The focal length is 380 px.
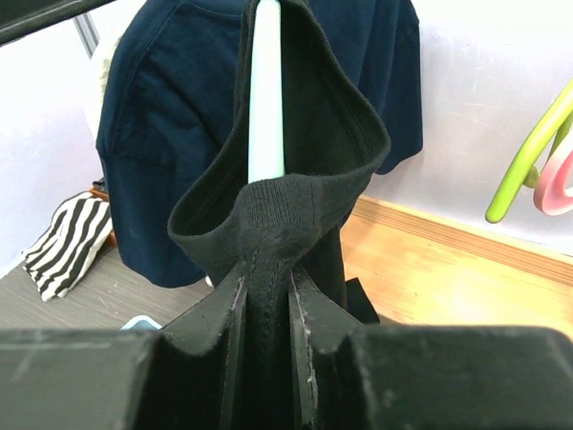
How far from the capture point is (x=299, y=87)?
0.647ft

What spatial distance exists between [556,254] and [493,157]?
18.2 centimetres

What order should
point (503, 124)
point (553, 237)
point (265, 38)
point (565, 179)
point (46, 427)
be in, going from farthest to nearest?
1. point (553, 237)
2. point (503, 124)
3. point (565, 179)
4. point (265, 38)
5. point (46, 427)

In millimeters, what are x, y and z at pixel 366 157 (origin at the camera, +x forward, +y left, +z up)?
(194, -41, 30)

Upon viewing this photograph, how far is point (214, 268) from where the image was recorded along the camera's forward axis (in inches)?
5.74

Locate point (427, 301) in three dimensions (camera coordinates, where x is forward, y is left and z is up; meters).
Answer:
(0.604, -0.226, -0.139)

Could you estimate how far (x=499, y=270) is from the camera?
2.080ft

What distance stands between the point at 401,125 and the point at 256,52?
502 millimetres

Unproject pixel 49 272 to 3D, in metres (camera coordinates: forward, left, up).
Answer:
(0.706, 0.462, -0.112)

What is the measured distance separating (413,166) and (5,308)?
2.664 ft

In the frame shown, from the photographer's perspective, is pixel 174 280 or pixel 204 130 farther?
pixel 174 280

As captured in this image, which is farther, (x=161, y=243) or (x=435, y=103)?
(x=435, y=103)

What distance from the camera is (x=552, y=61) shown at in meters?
0.521

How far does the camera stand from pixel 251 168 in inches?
4.99

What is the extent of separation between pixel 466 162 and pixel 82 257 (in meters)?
0.733

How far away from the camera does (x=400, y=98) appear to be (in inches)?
22.70

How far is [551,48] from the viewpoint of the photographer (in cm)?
51.3

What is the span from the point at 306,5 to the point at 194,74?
235 millimetres

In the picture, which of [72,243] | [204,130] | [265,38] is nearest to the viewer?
[265,38]

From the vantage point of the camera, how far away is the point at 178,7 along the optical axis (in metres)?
0.353

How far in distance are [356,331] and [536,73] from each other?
2.112 ft

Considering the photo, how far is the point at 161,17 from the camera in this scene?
0.350m

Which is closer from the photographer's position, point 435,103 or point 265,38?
point 265,38
